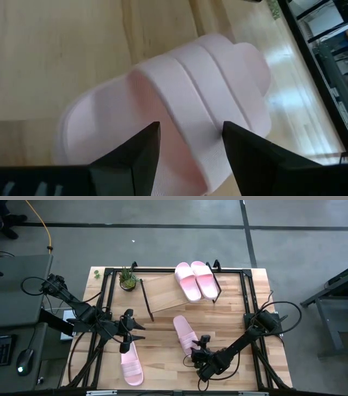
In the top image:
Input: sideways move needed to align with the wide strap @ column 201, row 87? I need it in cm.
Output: Right 0.3 centimetres
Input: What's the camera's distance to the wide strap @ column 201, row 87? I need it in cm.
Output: 10.4 centimetres
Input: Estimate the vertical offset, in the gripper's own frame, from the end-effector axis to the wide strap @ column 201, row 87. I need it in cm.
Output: Up 2.5 centimetres
